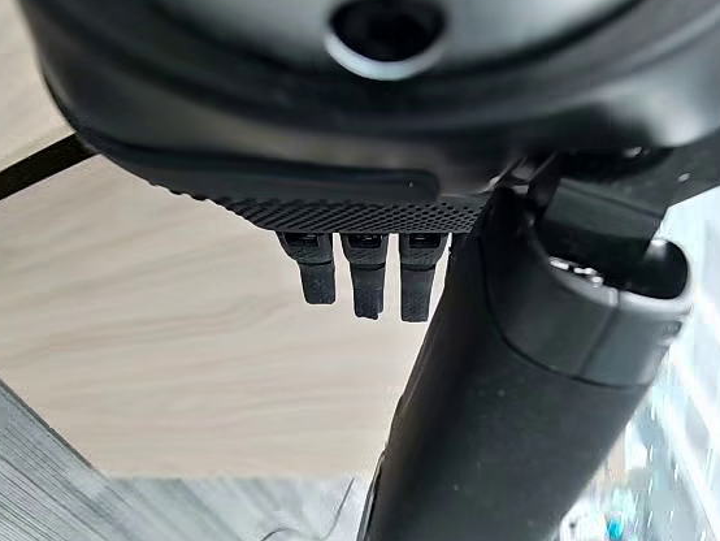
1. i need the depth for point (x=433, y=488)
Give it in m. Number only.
0.074
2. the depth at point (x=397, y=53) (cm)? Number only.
5.5
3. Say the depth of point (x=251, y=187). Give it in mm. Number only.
73
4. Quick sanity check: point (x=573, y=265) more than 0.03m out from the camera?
Yes
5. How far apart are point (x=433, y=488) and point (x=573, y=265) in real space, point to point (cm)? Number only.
5.0
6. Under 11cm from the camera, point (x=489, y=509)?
Yes
